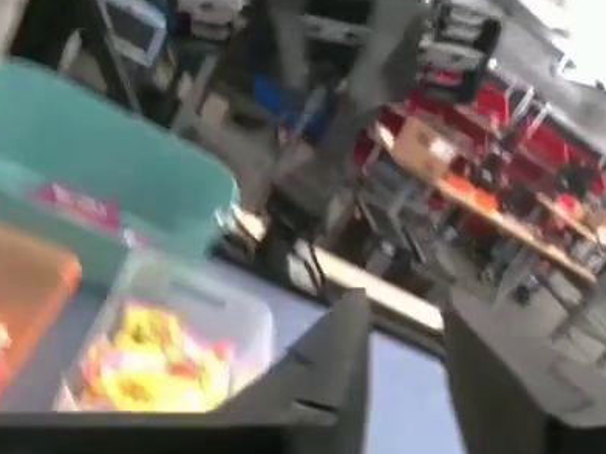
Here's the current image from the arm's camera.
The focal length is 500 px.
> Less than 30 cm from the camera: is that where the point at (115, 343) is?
No.
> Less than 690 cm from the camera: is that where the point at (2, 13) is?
Yes.
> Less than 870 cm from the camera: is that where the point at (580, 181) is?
Yes.
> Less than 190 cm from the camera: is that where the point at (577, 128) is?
No.
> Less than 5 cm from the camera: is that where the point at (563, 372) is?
No.
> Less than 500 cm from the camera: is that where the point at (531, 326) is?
Yes.
